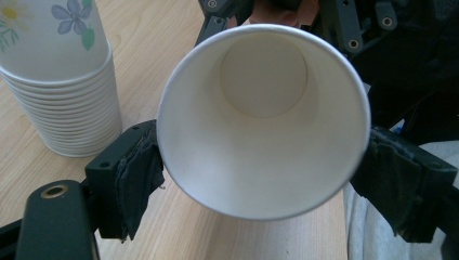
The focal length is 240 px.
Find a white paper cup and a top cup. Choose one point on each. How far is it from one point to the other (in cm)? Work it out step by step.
White paper cup: at (263, 125), depth ≈ 14.1 cm
Top cup: at (53, 40), depth ≈ 13.6 cm
Gap in the image plane ≈ 13.3 cm
Depth gap = 14.1 - 13.6 = 0.5 cm
Total distance = sqrt(gap in the image plane^2 + depth gap^2) = sqrt(13.3^2 + 0.5^2) = 13.3 cm
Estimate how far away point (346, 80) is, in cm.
7.2
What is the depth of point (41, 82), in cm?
15.1
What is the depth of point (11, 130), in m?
0.221
